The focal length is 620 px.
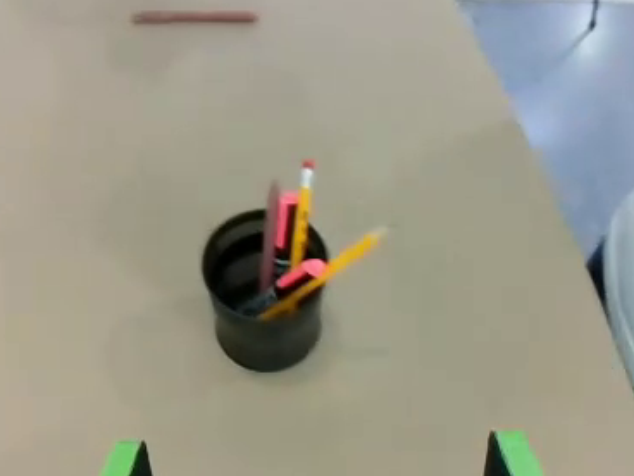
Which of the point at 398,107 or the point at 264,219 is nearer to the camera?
the point at 264,219

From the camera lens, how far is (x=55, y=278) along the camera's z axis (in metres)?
0.50

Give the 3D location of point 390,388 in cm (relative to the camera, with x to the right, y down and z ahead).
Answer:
(5.6, 11.3, 46.2)

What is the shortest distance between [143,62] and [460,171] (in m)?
0.35

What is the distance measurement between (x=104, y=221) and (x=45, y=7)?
345mm

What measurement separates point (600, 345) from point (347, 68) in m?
0.37

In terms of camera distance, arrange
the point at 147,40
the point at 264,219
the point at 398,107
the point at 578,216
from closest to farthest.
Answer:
the point at 264,219, the point at 398,107, the point at 147,40, the point at 578,216

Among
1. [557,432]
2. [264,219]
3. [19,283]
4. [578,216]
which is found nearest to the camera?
[264,219]

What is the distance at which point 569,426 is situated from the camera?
449mm

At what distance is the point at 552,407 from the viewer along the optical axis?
457mm

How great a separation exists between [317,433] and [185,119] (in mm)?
325

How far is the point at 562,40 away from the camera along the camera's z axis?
7.085 feet

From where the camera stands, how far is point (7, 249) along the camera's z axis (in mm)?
509

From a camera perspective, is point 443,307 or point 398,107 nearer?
point 443,307

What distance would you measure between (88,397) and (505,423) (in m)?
0.32

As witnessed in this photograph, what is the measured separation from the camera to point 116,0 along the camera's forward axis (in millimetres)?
692

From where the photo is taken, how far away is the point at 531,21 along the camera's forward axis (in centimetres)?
220.2

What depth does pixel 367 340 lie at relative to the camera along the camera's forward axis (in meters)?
0.48

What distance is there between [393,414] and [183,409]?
6.17 inches

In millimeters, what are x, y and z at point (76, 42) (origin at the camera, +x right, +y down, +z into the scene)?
(-270, -224, 652)

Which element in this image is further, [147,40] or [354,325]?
[147,40]

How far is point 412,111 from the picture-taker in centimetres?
61.2

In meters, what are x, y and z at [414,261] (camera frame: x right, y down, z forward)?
(0.082, 0.019, 0.522)
